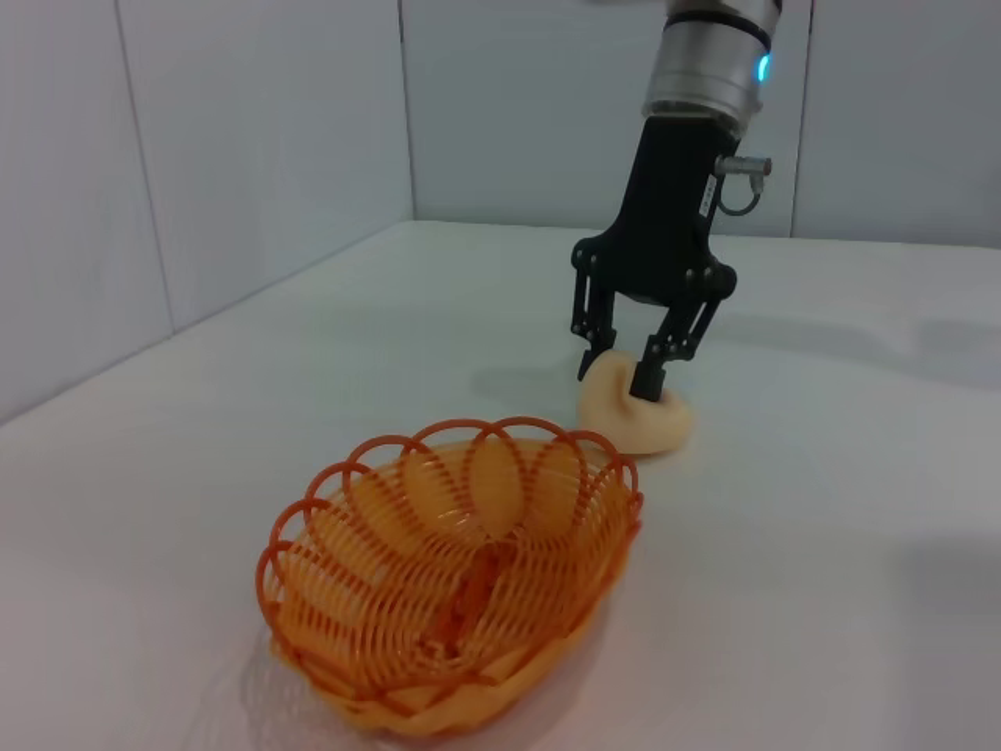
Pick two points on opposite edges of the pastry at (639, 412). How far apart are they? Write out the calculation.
Real size ≈ 6.5 cm
Edges: (584, 377), (685, 442)
Apparent size = √((685 − 584)² + (442 − 377)²) = 120 px
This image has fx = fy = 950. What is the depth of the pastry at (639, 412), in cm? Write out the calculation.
Depth = focal length × real size ÷ apparent size = 950 × 6.5 ÷ 120 = 51.5 cm
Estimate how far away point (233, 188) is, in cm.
72.3
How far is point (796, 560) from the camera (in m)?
0.411
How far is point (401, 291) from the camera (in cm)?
77.1
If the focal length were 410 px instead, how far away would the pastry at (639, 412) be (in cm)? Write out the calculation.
Depth = focal length × real size ÷ apparent size = 410 × 6.5 ÷ 120 = 22.2 cm
